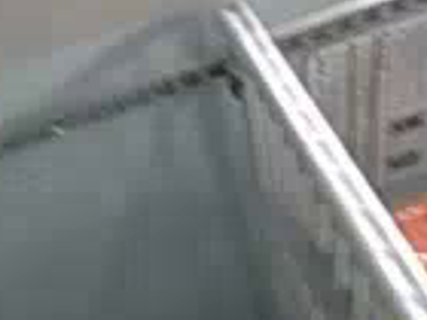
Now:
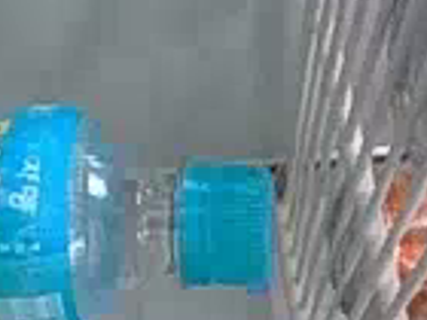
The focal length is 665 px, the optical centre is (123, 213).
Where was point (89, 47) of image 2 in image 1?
[119, 282]
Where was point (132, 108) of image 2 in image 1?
[156, 312]
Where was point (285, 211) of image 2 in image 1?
out of view
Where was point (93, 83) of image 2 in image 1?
[124, 304]
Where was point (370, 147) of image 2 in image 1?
out of view
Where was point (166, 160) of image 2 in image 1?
out of view
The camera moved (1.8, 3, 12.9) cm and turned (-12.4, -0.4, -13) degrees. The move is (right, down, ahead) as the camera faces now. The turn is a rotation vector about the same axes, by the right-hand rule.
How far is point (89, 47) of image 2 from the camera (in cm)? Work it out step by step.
Same point in image 1: (119, 282)
Lens distortion: small
With the camera's turn undone = (119, 282) rotated by (12.4, 0.4, 13) degrees = (125, 137)
Parallax in y = 137 − 47 = 90 px
Pixels from centre = 137 − 213 = -76 px
Depth = (focal length × move down − pixels from centre × move ahead) / parallax = (665 × 3 − (-76) × 12.9) / 90 = (1995 − (-980.4)) / 90 = 2975.4 / 90 = 33.1 cm
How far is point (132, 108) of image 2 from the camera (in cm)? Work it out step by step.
Same point in image 1: (156, 312)
Lens distortion: small
With the camera's turn undone = (156, 312) rotated by (12.4, 0.4, 13) degrees = (154, 174)
Parallax in y = 174 − 108 = 66 px
Pixels from centre = 174 − 213 = -39 px
Depth = (focal length × move down − pixels from centre × move ahead) / parallax = (665 × 3 − (-39) × 12.9) / 66 = (1995 − (-503.1)) / 66 = 2498.1 / 66 = 37.9 cm
